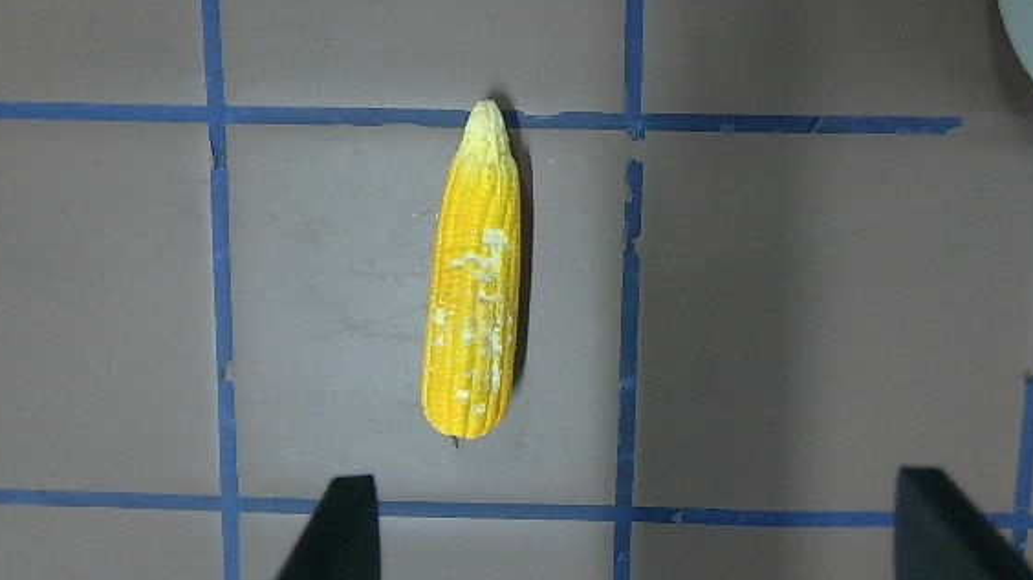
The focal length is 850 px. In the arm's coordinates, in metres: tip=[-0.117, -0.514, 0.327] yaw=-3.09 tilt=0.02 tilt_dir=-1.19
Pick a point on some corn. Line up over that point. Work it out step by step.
Corn: pixel (471, 332)
Spot straight below the gripper: (593, 234)
Error right in the picture ≈ -0.066 m
Error up in the picture ≈ -0.045 m
Picture right, in the arm's axes = (cos(yaw), sin(yaw)) = (cos(-3.09), sin(-3.09)) = (-0.999, -0.052)
Picture up, in the arm's axes = (-sin(yaw), cos(yaw)) = (0.052, -0.999)
Move = error right × picture right + error up × picture up = -0.066 × (-0.999, -0.052) + (-0.045) × (0.052, -0.999) = (0.064, 0.048) m
New position = tip + move = (-0.117, -0.514) + (0.064, 0.048) = (-0.053, -0.466) m
Distance to move = √(0.064² + 0.048²) = 0.080 m
Lined up to begin with (within 0.02 m)? 0.080 ≥ 0.02, so no
